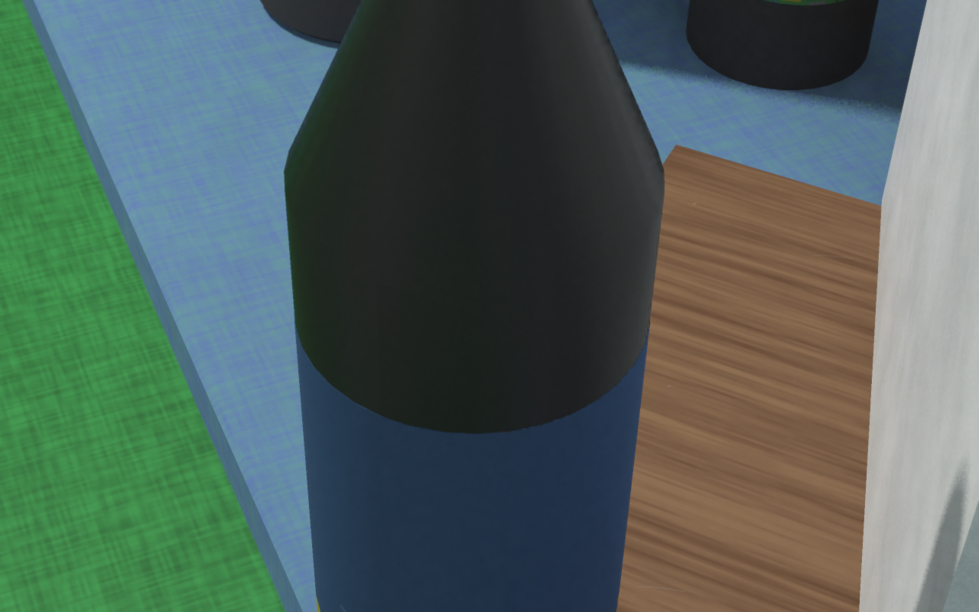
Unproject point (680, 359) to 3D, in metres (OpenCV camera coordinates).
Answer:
(0.064, 0.018, 0.570)

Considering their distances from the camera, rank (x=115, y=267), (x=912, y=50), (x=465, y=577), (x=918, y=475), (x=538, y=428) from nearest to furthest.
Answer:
(x=538, y=428)
(x=465, y=577)
(x=918, y=475)
(x=912, y=50)
(x=115, y=267)

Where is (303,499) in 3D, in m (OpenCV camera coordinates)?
(-0.057, 0.059, 0.524)

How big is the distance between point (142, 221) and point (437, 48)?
1.117 ft

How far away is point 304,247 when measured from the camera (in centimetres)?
33.0

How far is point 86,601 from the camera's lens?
1375mm

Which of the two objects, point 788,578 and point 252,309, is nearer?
point 788,578

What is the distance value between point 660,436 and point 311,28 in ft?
0.833

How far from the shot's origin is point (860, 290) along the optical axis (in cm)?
59.7

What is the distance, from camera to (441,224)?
31.0cm

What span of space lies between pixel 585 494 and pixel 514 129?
0.311 ft

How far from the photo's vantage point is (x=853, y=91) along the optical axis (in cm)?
68.8

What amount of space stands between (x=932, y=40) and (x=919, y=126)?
0.027 metres

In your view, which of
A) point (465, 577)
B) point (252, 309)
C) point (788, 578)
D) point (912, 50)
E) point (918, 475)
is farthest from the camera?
point (912, 50)

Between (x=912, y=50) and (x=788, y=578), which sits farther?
(x=912, y=50)

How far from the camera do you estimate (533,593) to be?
1.237 feet

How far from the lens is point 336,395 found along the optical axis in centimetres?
34.8

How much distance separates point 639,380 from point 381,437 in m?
0.058

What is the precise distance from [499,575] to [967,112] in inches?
6.50

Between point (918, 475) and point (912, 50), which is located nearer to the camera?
point (918, 475)

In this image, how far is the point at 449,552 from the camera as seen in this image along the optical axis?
36.4 cm

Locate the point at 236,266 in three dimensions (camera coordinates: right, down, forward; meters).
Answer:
(-0.089, -0.014, 0.602)

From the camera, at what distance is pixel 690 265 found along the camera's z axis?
0.605 meters
